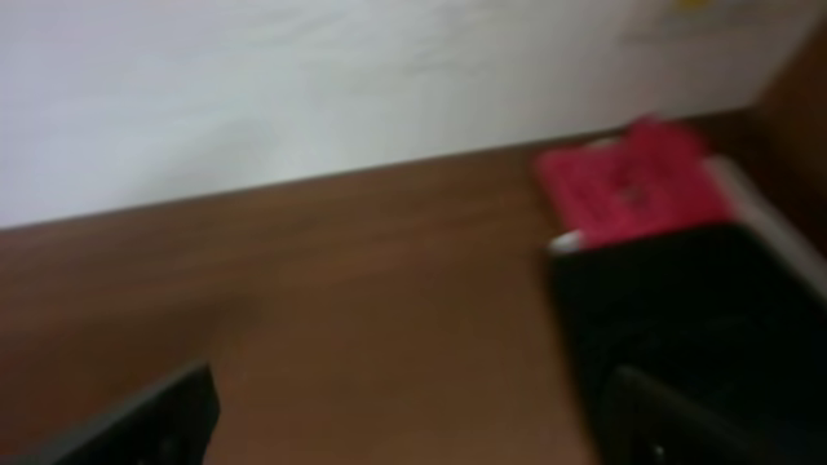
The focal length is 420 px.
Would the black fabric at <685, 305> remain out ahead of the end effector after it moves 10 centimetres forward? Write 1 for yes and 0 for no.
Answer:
1
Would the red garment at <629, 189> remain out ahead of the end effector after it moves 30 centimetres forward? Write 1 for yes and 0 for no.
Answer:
1
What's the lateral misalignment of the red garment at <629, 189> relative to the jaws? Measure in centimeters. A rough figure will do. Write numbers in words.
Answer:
Right: twenty-four centimetres
